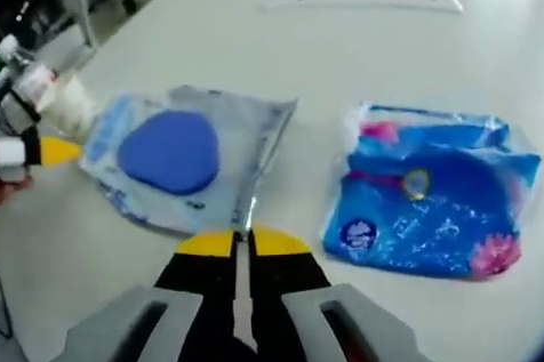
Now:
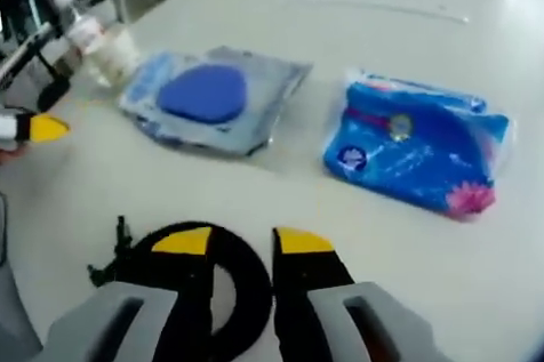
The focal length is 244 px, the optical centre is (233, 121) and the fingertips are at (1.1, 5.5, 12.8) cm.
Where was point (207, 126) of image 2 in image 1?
[176, 198]
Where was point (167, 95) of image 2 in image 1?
[128, 155]
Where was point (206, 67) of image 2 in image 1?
[169, 114]
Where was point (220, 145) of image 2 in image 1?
[193, 229]
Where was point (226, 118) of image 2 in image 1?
[197, 188]
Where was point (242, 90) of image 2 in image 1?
[213, 146]
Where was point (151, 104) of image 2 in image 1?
[112, 165]
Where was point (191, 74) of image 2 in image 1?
[153, 125]
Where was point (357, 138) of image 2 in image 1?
[363, 207]
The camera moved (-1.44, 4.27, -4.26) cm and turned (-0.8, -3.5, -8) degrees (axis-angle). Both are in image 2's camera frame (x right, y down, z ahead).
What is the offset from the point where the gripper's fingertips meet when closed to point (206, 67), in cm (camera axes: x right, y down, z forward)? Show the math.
Same point in image 1: (169, 114)
Lens distortion: small
Corrected for the turn = (169, 114) rotated by (0.8, 3.5, 8) degrees = (186, 103)
Disparity in y = 103 - 67 = 36 px
Pixels from centre = 103 - 121 = -18 px
Depth = (focal length · move down - pixels from centre · move ahead) / disparity = (244 · 4.27 - (-18) · (-4.26)) / 36 = (1041.88 - 76.68) / 36 = 965.2 / 36 = 26.8 cm
Right of the camera ≈ -3.1 cm
Down from the camera ≈ -6.0 cm
From the fingertips = (right, down, depth) - fingertips = (-3.1, -6.0, 26.8) - (1.1, 5.5, 12.8) = (-4.2, -11.5, 14.0) cm
Between the fingers? no
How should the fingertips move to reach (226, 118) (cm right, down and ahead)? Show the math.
Same point in image 1: (197, 188)
Lens distortion: small
Corrected for the turn = (197, 188) rotated by (0.8, 3.5, 8) degrees = (204, 179)
Disparity in y = 179 - 118 = 61 px
Pixels from centre = 179 - 121 = 58 px
Depth = (focal length · move down - pixels from centre · move ahead) / disparity = (244 · 4.27 - 58 · (-4.26)) / 61 = (1041.88 - (-247.08)) / 61 = 1288.96 / 61 = 21.1 cm
Right of the camera = (x - centre x) · depth / focal length = (226 - 233) · 21.1 / 244 = -0.6 cm
Down from the camera = (y - centre y) · depth / focal length = (118 - 121) · 21.1 / 244 = -0.3 cm
From the fingertips = (right, down, depth) - fingertips = (-0.6, -0.3, 21.1) - (1.1, 5.5, 12.8) = (-1.7, -5.8, 8.3) cm
Between the fingers? no
